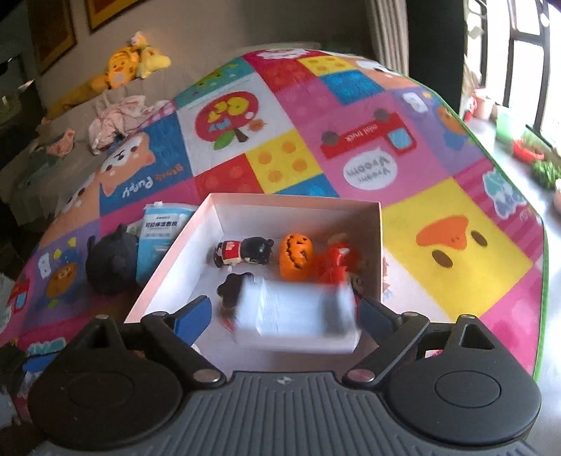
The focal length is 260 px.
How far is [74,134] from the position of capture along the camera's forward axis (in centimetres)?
130.3

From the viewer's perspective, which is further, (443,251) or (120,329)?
(443,251)

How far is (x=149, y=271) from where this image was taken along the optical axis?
0.267m

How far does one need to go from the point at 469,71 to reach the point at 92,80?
215.1 centimetres

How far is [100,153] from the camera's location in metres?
1.023

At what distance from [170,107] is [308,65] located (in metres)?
0.316

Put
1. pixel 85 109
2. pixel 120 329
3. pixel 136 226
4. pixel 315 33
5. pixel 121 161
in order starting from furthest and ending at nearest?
pixel 85 109 > pixel 315 33 > pixel 121 161 > pixel 136 226 > pixel 120 329

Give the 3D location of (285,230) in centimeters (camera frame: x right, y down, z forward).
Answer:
(0.4, -0.8, 30.0)

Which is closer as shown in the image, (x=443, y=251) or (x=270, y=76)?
(x=443, y=251)

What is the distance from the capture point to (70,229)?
0.380m

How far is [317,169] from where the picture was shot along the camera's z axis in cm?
39.7

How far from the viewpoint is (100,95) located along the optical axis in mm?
1158

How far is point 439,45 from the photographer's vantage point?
0.654m

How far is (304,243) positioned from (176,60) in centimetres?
144.0

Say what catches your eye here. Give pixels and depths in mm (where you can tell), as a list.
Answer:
- white cardboard box [210, 224]: 303 mm
- black-headed figurine [245, 251]: 287 mm
- blurred grey battery charger [298, 317]
- blue-white packet [157, 239]: 278 mm
- orange pumpkin [296, 255]: 269 mm
- black plush toy [110, 263]: 250 mm

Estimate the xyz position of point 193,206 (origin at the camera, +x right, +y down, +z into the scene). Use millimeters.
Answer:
(-111, -39, 313)

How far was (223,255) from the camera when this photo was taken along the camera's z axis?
28.7 centimetres

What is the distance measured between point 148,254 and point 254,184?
19.9cm
